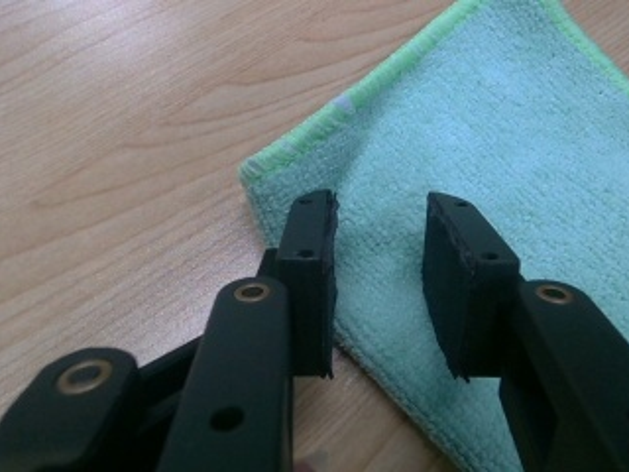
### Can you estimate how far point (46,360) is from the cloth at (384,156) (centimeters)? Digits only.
9.5

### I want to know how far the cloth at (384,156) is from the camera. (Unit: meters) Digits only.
0.114

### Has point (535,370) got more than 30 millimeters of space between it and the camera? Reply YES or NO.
YES

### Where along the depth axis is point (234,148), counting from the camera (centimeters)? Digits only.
12.6

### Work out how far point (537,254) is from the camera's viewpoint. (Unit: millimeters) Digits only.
102

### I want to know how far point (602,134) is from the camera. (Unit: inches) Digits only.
4.8

